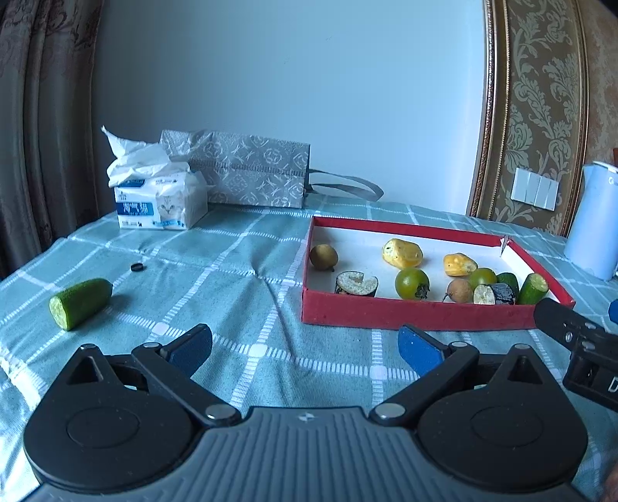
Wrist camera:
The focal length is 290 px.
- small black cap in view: Yes
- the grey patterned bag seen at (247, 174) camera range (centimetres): 49.0
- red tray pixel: (406, 315)
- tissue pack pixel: (158, 201)
